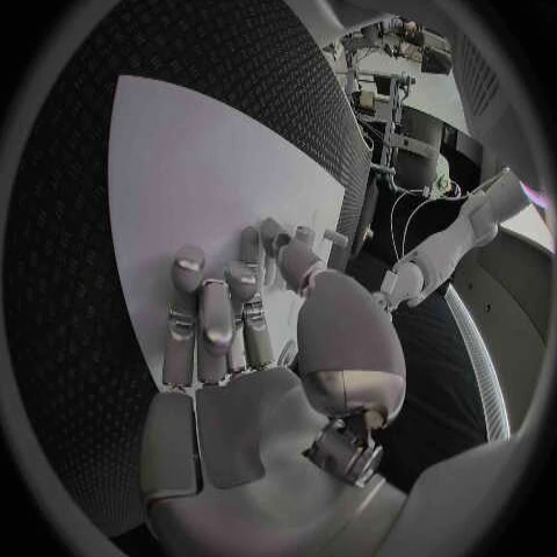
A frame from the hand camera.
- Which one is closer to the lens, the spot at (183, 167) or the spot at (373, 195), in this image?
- the spot at (183, 167)
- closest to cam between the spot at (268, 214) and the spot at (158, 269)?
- the spot at (158, 269)
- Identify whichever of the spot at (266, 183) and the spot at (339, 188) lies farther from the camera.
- the spot at (339, 188)
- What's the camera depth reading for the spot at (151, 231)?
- 7.0 cm
